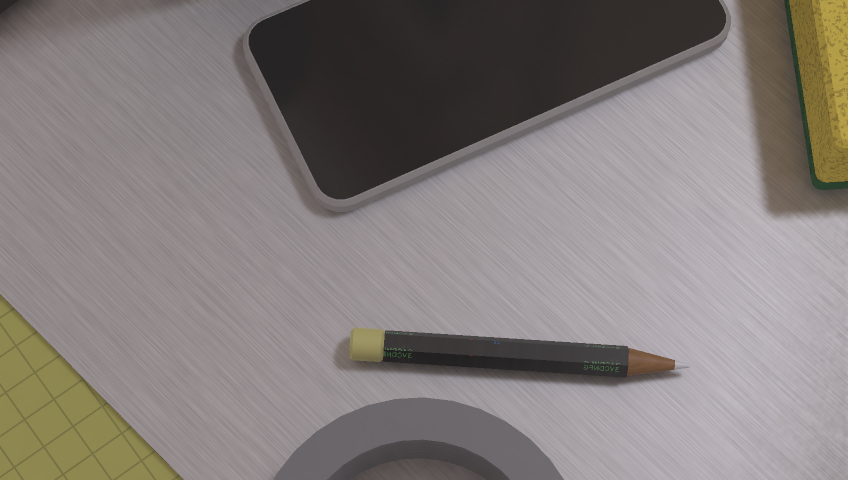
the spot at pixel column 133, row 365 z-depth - 0.654 m.
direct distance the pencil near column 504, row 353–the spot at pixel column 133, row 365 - 0.121 m.
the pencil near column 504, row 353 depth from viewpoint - 0.646 m.
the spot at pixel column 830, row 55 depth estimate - 0.651 m.
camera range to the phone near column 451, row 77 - 0.681 m.
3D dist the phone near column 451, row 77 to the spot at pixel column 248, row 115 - 0.071 m.
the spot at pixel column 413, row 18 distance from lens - 0.689 m.
